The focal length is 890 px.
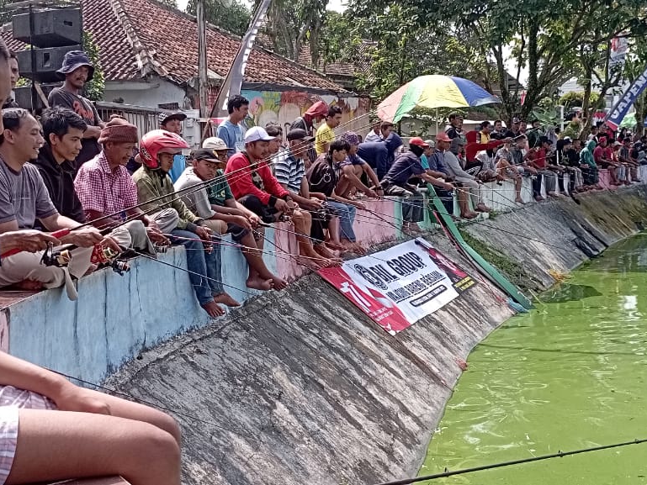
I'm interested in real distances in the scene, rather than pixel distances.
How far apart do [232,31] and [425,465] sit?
3231cm

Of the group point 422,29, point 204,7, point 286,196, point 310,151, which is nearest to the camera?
point 286,196

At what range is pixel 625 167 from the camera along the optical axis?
2325 cm

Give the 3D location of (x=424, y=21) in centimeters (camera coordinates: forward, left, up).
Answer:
(1982, -224, 491)

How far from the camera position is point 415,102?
14.6 m

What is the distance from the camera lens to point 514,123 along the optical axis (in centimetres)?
1883

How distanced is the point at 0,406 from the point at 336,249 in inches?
278

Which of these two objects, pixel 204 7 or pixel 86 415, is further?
pixel 204 7

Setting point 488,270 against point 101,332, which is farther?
point 488,270

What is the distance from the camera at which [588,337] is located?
10.9 m

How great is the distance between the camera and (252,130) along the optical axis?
7739 millimetres

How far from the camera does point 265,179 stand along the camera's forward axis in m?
8.02

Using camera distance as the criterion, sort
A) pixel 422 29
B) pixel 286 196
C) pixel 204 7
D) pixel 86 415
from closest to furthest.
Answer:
pixel 86 415
pixel 286 196
pixel 204 7
pixel 422 29

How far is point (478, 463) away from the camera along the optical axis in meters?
6.95

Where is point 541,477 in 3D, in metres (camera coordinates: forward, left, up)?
(6.75, -1.65, -1.78)

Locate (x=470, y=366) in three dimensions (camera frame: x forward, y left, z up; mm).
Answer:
(9660, -1595, -1340)

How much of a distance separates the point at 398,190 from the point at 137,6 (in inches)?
666

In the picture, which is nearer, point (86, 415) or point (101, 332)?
point (86, 415)

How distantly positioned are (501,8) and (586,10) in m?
3.01

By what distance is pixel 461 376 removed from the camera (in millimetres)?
9279

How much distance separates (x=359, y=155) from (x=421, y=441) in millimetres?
5411

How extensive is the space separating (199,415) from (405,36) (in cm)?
1609

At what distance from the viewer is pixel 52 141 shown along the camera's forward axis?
541cm
